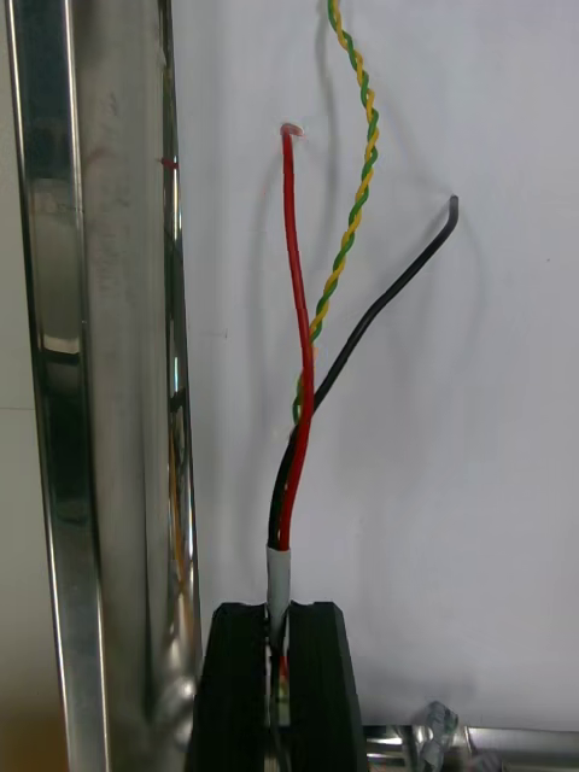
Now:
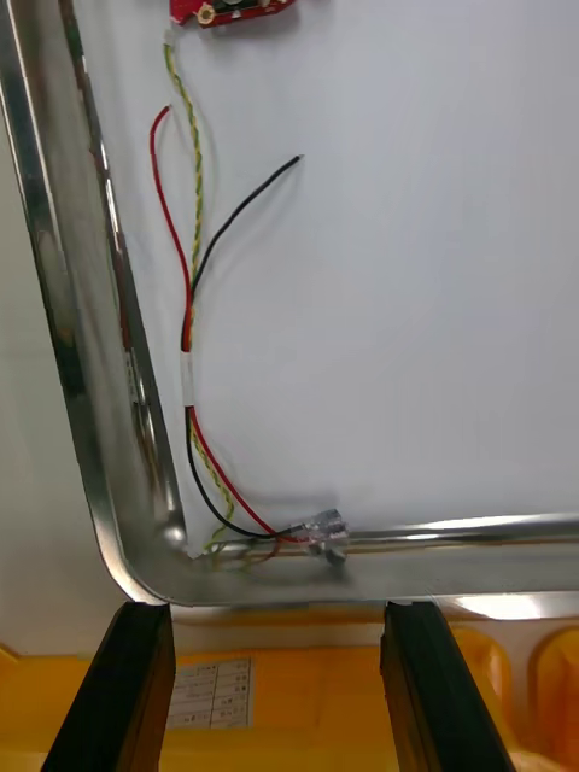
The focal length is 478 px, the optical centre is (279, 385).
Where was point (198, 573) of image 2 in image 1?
out of view
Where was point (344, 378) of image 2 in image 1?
[496, 519]
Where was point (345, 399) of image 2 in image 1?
[490, 550]
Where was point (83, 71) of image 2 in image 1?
out of view
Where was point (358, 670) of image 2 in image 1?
out of view
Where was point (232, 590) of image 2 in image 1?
out of view
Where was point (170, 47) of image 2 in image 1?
out of view
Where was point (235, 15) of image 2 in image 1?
out of view
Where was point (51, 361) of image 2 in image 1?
[17, 422]
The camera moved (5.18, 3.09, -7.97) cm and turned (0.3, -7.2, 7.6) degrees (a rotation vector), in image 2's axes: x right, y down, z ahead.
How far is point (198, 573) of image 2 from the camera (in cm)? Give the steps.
Same point in image 1: out of view, so can't triangulate
Depth by eye ≈ 21.2 cm
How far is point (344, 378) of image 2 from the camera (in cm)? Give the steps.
Same point in image 1: (496, 519)
Lens distortion: small
With the camera's turn undone = (496, 519) rotated by (-0.3, 7.2, -7.6) degrees = (591, 495)
Disparity in x = 591 - 344 = 247 px
Pixels from centre = 591 - 279 = 312 px
Depth = (focal length × move right - pixels from centre × move ahead) / disparity = (478 × 5.18 - 312 × (-7.97)) / 247 = (2476.04 - (-2486.64)) / 247 = 4962.68 / 247 = 20.1 cm
